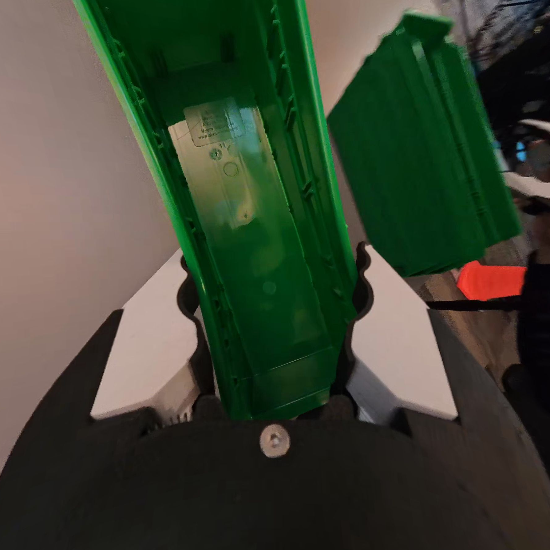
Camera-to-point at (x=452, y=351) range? Approximately 72 mm.
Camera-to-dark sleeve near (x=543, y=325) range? Approximately 399 mm.
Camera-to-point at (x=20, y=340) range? Approximately 219 mm.
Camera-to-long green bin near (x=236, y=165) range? Approximately 200 mm.
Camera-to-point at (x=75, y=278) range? Approximately 240 mm.
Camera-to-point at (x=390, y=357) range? Approximately 70 mm.
